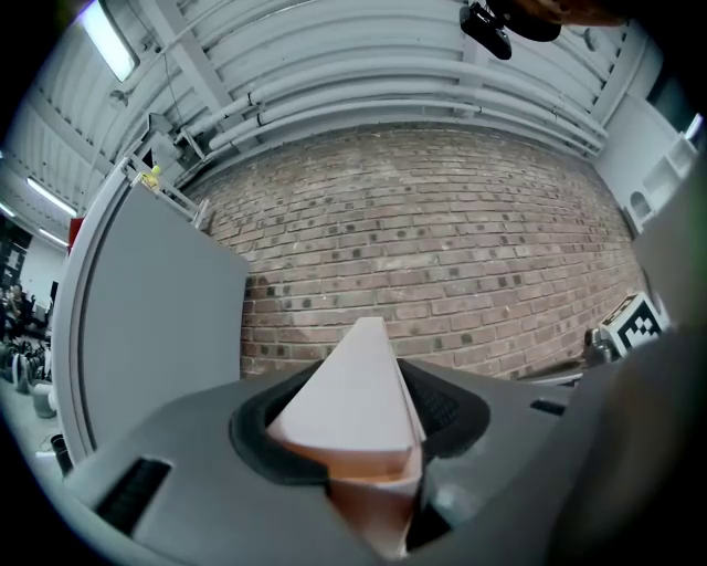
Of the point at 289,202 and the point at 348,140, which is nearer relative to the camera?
the point at 289,202

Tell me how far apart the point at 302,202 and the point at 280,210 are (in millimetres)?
121

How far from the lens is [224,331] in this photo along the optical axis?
453 millimetres

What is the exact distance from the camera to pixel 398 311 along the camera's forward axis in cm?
54.2

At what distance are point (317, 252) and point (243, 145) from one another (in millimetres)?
1377

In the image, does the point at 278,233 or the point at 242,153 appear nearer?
the point at 278,233

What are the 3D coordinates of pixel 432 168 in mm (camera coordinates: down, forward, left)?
(-566, 709, -387)

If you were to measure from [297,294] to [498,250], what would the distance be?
81.5cm

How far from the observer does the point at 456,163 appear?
70.5 centimetres

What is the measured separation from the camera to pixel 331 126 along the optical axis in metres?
0.971

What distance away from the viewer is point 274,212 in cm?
75.9

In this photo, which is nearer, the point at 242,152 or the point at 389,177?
the point at 389,177

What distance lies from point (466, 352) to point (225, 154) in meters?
2.176

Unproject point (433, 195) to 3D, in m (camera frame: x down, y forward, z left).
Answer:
(-0.381, 0.658, -0.346)

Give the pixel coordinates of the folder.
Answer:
[354, 387]

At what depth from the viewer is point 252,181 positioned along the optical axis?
890 mm

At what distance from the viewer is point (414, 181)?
0.694 m

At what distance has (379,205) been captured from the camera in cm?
67.8
